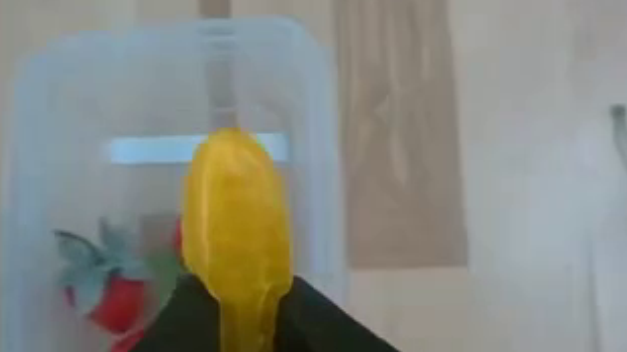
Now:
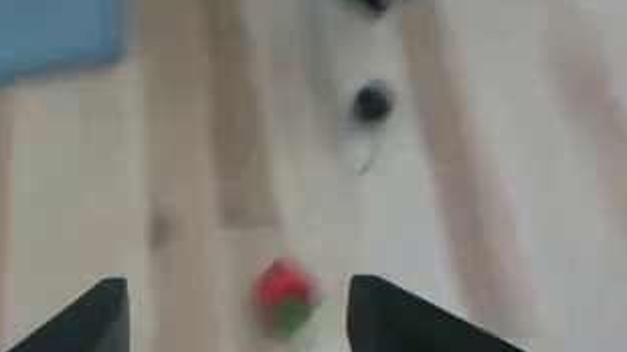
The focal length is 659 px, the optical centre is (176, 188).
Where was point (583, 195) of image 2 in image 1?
out of view
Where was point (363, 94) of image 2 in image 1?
out of view
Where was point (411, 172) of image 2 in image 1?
out of view
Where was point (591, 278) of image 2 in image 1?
out of view
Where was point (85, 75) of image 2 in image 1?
out of view
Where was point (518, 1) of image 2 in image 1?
out of view
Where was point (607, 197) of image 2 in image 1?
out of view
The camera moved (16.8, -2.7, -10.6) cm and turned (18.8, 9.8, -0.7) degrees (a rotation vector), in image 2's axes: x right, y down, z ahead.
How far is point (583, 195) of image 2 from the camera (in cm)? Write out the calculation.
Same point in image 1: out of view, so can't triangulate
Estimated depth ≈ 38.8 cm
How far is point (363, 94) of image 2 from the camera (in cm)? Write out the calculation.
Same point in image 1: out of view, so can't triangulate
Estimated depth ≈ 41.5 cm
